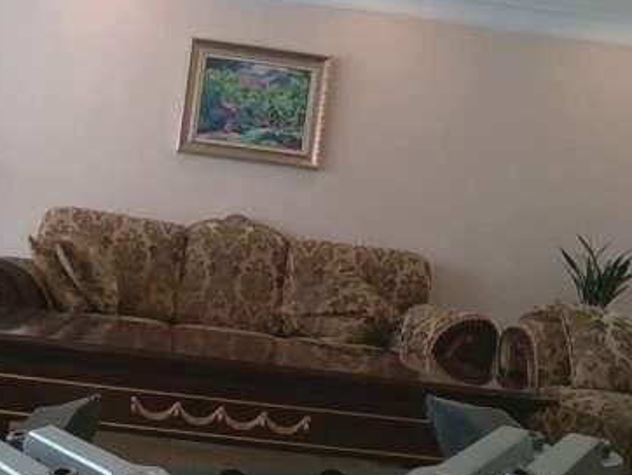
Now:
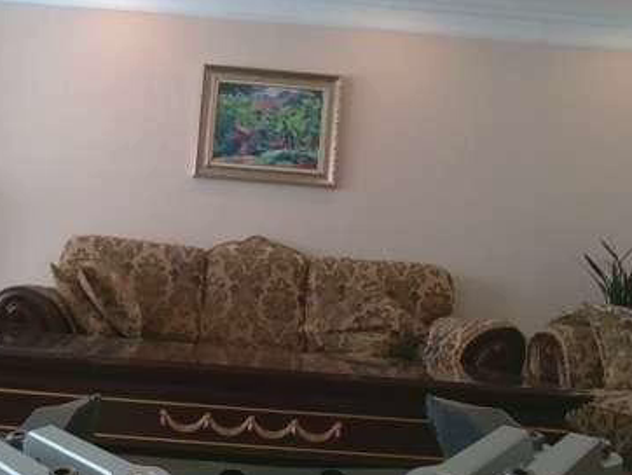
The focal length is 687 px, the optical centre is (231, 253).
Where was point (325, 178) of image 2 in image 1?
[309, 160]
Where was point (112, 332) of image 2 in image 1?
[88, 307]
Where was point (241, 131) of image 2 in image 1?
[227, 108]
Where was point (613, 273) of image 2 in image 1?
[588, 268]
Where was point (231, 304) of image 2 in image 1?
[209, 283]
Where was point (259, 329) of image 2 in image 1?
[235, 308]
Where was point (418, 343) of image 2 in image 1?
[392, 329]
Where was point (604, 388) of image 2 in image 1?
[570, 386]
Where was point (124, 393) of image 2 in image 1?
[96, 379]
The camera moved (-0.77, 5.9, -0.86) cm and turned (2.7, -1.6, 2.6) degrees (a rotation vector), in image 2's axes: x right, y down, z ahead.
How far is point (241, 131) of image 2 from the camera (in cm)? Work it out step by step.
Match in image 1: (227, 108)
Lens distortion: small
Without the rotation = (227, 108) rotated by (-2.7, 1.6, -2.6) degrees = (240, 141)
Disparity in y = 141 − 131 = 10 px
Pixels from centre = 141 − 253 = -112 px
Depth = (focal length × move down − pixels from centre × move ahead) / disparity = (687 × 5.9 − (-112) × (-0.86)) / 10 = (4053.3 − 96.32) / 10 = 3956.98 / 10 = 395.7 cm
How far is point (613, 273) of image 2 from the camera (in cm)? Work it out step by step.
Match in image 1: (588, 268)
Lens distortion: small
Without the rotation = (588, 268) rotated by (-2.7, 1.6, -2.6) degrees = (614, 284)
Disparity in y = 284 − 273 = 11 px
Pixels from centre = 284 − 253 = 31 px
Depth = (focal length × move down − pixels from centre × move ahead) / disparity = (687 × 5.9 − 31 × (-0.86)) / 11 = (4053.3 − (-26.66)) / 11 = 4079.96 / 11 = 370.9 cm
